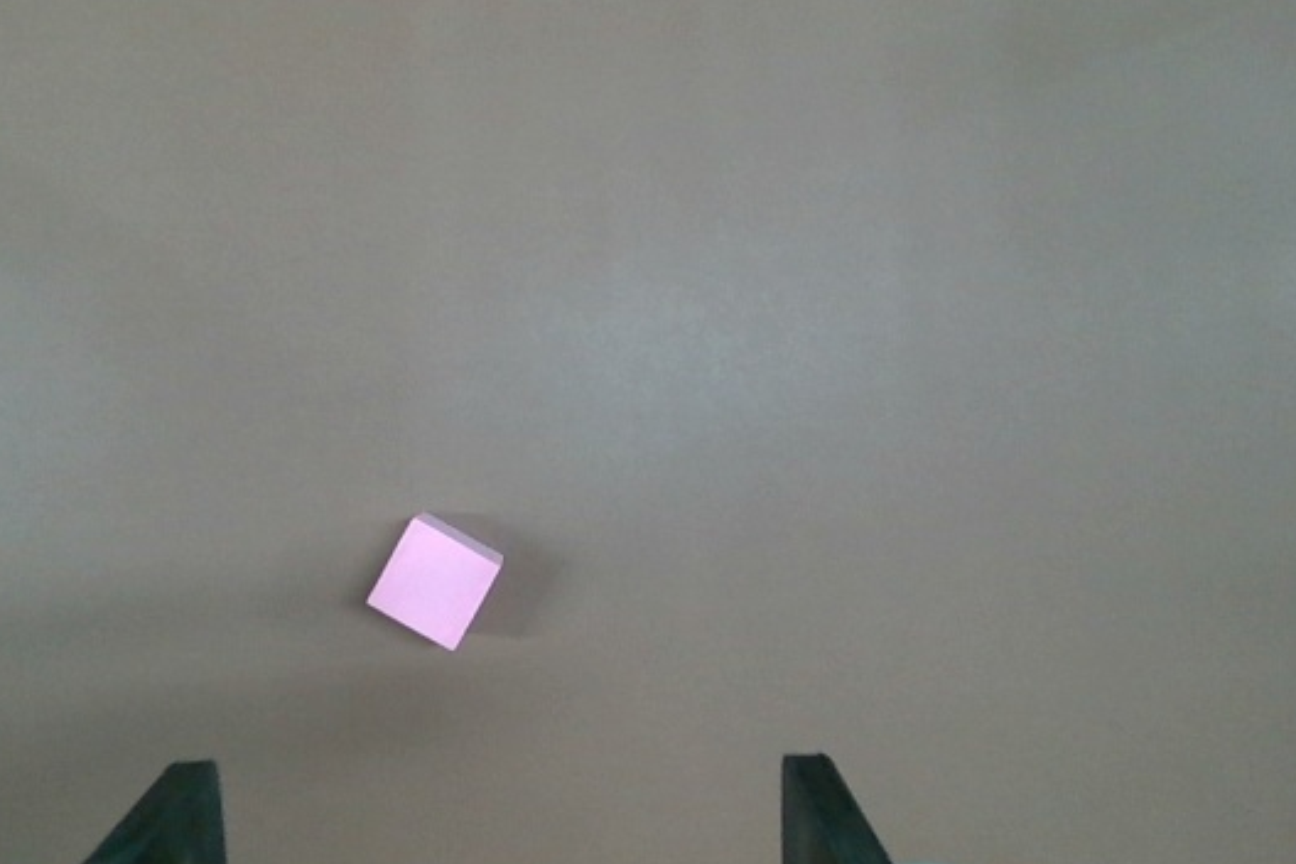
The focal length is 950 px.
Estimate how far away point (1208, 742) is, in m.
0.655
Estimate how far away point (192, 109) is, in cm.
64.2
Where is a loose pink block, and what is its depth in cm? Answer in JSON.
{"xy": [435, 582], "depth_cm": 58.1}
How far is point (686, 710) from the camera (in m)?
0.646
